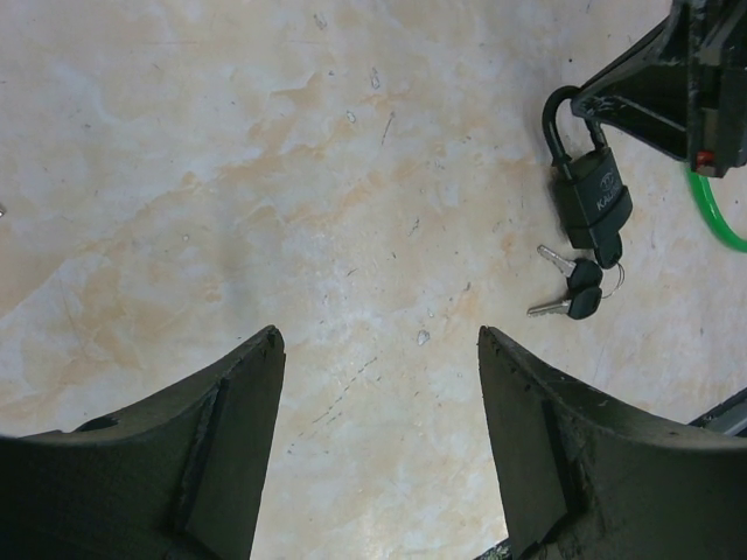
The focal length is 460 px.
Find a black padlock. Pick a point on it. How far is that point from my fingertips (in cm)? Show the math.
Where the fingertips would meet: at (382, 339), depth ≈ 14.9 cm
Black padlock: at (592, 197), depth ≈ 29.1 cm
Forward = object depth − fingertip depth = 29.1 − 14.9 = 14.2 cm
Right of the fingertips ≈ 13.5 cm
Down from the fingertips ≈ -7.2 cm
Distance = √(forward² + right² + down²) = √(14.2² + 13.5² + (-7.2)²) = 20.9 cm
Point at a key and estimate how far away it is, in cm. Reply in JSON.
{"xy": [581, 302], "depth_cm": 32.4}
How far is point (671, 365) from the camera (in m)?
0.406
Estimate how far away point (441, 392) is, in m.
0.281
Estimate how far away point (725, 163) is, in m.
0.213
